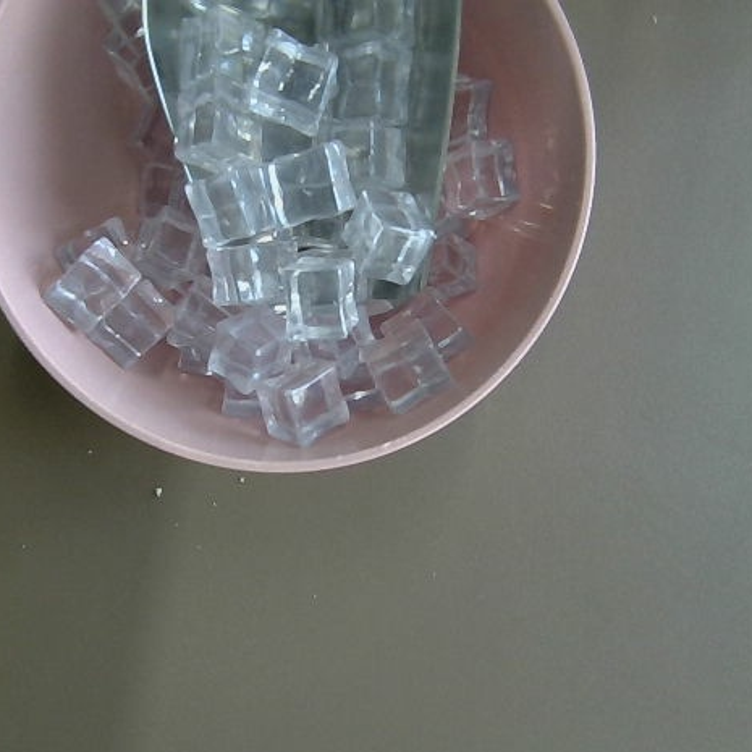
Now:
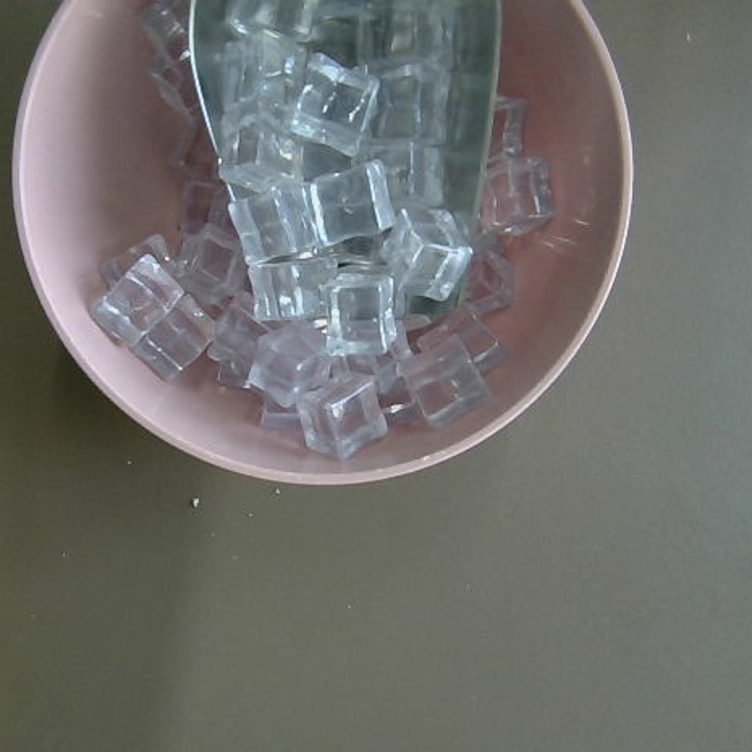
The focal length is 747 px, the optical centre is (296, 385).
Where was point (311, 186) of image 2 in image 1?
[269, 167]
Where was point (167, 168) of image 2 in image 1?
[125, 150]
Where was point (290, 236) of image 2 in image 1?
[248, 219]
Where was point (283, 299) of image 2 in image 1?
[242, 284]
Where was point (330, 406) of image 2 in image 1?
[290, 393]
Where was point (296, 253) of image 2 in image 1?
[255, 235]
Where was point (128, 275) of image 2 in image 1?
[82, 259]
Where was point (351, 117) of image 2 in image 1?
[311, 96]
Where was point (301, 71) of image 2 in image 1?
[260, 49]
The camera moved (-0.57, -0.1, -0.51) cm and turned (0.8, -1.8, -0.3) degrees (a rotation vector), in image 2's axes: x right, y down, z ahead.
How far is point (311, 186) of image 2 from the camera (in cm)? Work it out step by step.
Match in image 1: (269, 167)
Lens distortion: small
Without the rotation = (269, 167) rotated by (-0.8, 1.8, 0.3) degrees = (294, 178)
Parallax in x = 294 − 311 = -17 px
Pixels from centre = 294 − 296 = -2 px
Depth = (focal length × move right − pixels from centre × move ahead) ÷ parallax = (747 × (-0.57) − (-2) × (-0.51)) ÷ (-17) = (-425.79 − 1.02) ÷ (-17) = -426.81 ÷ (-17) = 25.1 cm
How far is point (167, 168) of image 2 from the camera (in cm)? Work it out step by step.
Match in image 1: (125, 150)
Lens distortion: small
Without the rotation = (125, 150) rotated by (-0.8, 1.8, 0.3) degrees = (151, 162)
Parallax in x = 151 − 167 = -16 px
Pixels from centre = 151 − 296 = -145 px
Depth = (focal length × move right − pixels from centre × move ahead) ÷ parallax = (747 × (-0.57) − (-145) × (-0.51)) ÷ (-16) = (-425.79 − 73.95) ÷ (-16) = -499.74 ÷ (-16) = 31.2 cm
